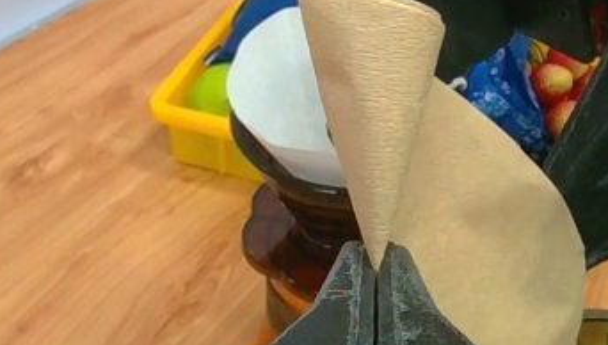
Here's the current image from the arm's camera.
Compute the depth of the point at column 496, row 120 in camera coordinates. Tell me briefly. -> The camera is separated from the point at column 496, row 120 by 620 mm.
Compute the depth of the point at column 219, row 310 in camera coordinates. Tell me briefly. -> The camera is separated from the point at column 219, row 310 by 537 mm.
Compute the depth of the point at column 128, row 84 in camera coordinates. Tell me briefly. -> The camera is separated from the point at column 128, row 84 by 737 mm.
Compute the depth of the point at column 260, row 40 in camera coordinates. Tell me briefly. -> The camera is separated from the point at column 260, row 40 by 360 mm.
Compute the depth of the point at column 79, row 63 in camera coordinates. Tell me briefly. -> The camera is separated from the point at column 79, row 63 by 757 mm.
Compute the depth of the point at column 367, row 13 in camera coordinates. Tell me briefly. -> The camera is separated from the point at column 367, row 13 by 120 mm.
